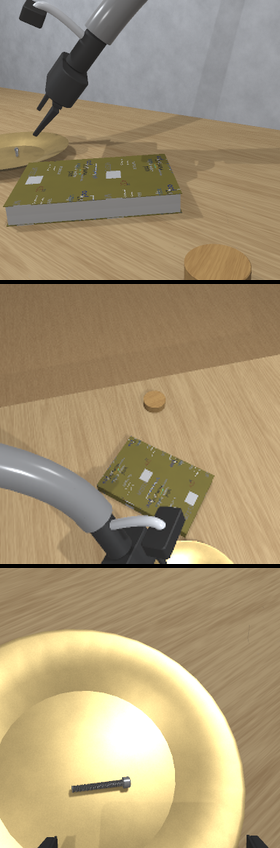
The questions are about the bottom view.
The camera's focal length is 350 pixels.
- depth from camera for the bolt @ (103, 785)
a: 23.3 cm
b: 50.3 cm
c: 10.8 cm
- a
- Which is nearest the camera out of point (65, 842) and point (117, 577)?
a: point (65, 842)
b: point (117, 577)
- a
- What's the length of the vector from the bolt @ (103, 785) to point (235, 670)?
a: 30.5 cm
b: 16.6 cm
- b
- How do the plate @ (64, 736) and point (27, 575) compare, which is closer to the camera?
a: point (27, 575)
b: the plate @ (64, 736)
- b
